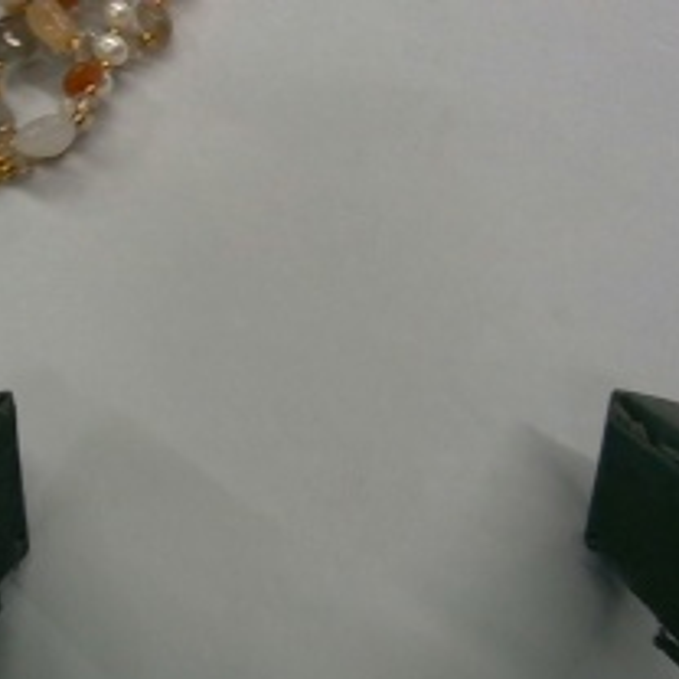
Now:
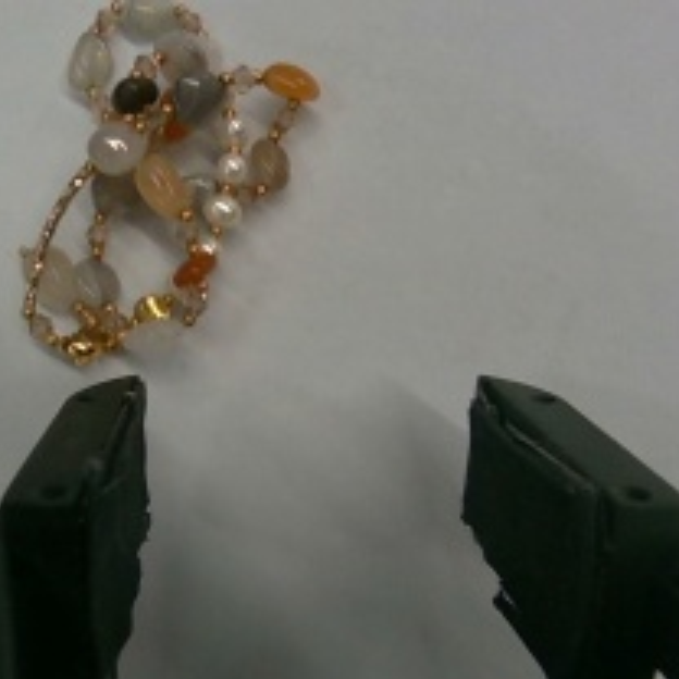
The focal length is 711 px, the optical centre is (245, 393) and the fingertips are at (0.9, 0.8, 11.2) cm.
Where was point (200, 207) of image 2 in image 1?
[90, 44]
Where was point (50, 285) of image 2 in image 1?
out of view
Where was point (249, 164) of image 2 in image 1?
[135, 13]
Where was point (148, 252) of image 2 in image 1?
[43, 104]
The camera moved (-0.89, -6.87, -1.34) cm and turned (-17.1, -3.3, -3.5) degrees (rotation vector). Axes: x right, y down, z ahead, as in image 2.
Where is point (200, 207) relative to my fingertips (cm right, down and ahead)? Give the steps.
Match in image 1: (90, 44)
Lens distortion: small
Without the rotation = (90, 44) rotated by (17.1, 3.3, 3.5) degrees = (136, -280)
Disparity in y = -280 - 207 = -487 px
Pixels from centre = -280 - 393 = -673 px
Depth = (focal length × move down - pixels from centre × move ahead) / disparity = (711 × (-6.87) - (-673) × (-1.34)) / (-487) = (-4884.57 - 901.82) / (-487) = -5786.39 / (-487) = 11.9 cm
Right of the camera = (x - centre x) × depth / focal length = (200 - 245) × 11.9 / 711 = -0.8 cm
Down from the camera = (y - centre y) × depth / focal length = (207 - 393) × 11.9 / 711 = -3.1 cm
Offset = (right, down, depth) - fingertips = (-0.8, -3.1, 11.9) - (0.9, 0.8, 11.2) = (-1.7, -3.9, 0.7) cm
Between the fingers? no
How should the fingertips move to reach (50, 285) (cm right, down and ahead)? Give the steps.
Match in image 1: out of view, so can't triangulate
Estimated depth ≈ 12.1 cm
Right of the camera = (x - centre x) × depth / focal length = (50 - 245) × 12.1 / 711 = -3.3 cm
Down from the camera = (y - centre y) × depth / focal length = (285 - 393) × 12.1 / 711 = -1.8 cm
Offset = (right, down, depth) - fingertips = (-3.3, -1.8, 12.1) - (0.9, 0.8, 11.2) = (-4.2, -2.6, 0.9) cm
Between the fingers? no
